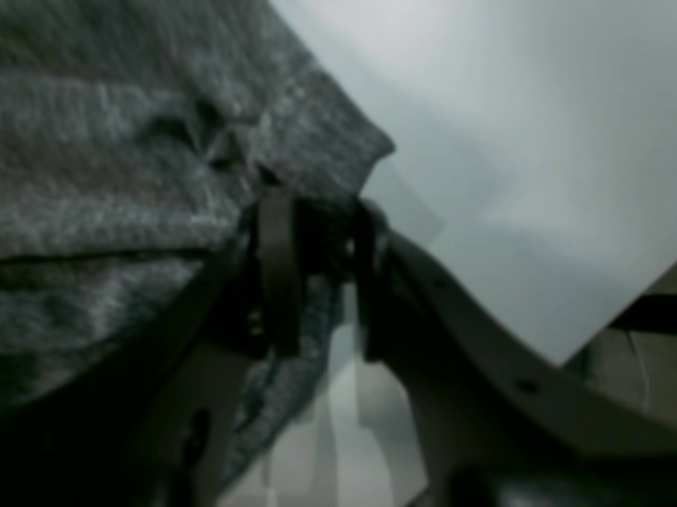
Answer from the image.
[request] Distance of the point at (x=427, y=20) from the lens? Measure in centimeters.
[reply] 15.0cm
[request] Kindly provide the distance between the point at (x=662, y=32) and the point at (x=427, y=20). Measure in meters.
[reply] 0.109m
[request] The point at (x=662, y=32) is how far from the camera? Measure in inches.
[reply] 6.7in
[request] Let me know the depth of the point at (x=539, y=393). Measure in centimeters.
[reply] 5.2cm
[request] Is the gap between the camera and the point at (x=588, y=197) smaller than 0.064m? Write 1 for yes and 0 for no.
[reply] 0
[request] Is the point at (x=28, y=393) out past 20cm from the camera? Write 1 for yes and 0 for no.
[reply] 0
